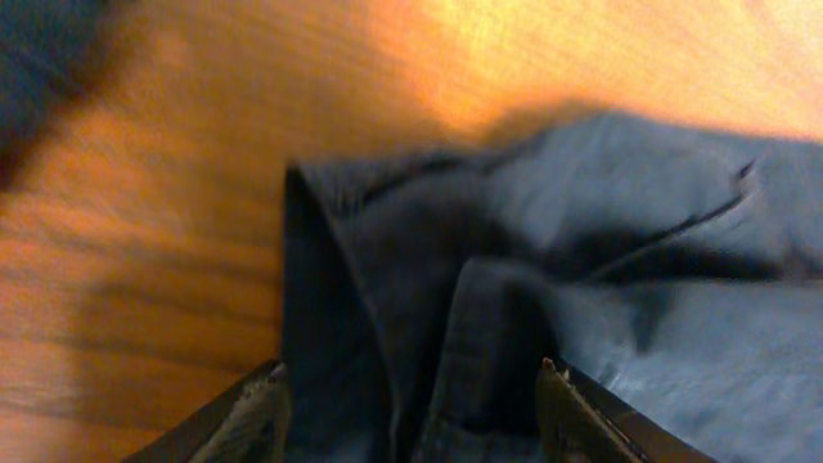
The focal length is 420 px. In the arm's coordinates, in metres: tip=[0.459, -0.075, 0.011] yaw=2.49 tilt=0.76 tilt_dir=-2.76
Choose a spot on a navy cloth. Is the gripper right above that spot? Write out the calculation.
Navy cloth: at (607, 246)
Spot straight below the gripper: (380, 369)
Error right in the picture ≈ 0.091 m
Error up in the picture ≈ 0.039 m
Picture right, in the arm's axes = (cos(yaw), sin(yaw)) = (cos(2.49), sin(2.49)) = (-0.795, 0.606)
Picture up, in the arm's axes = (-sin(yaw), cos(yaw)) = (-0.606, -0.795)
Move = error right * picture right + error up * picture up = 0.091 * (-0.795, 0.606) + 0.039 * (-0.606, -0.795) = (-0.096, 0.024) m
Goal = tip + move = (0.459, -0.075) + (-0.096, 0.024) = (0.363, -0.051) m
Distance to move = sqrt((-0.096)^2 + 0.024^2) = 0.099 m
Lined up (within 0.02 m)? 0.099 >= 0.02, so no
